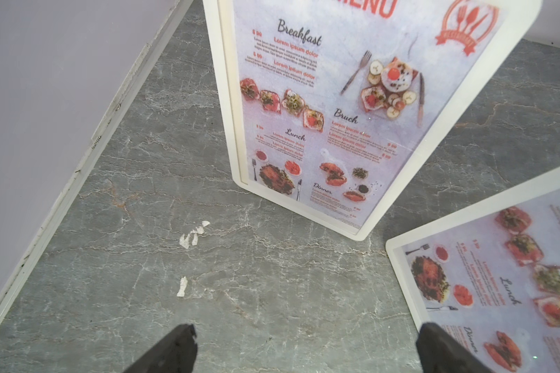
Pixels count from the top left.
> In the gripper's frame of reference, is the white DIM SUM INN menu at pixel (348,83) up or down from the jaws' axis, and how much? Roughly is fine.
up by 86 mm
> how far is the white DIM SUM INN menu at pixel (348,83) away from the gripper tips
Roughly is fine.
135 mm
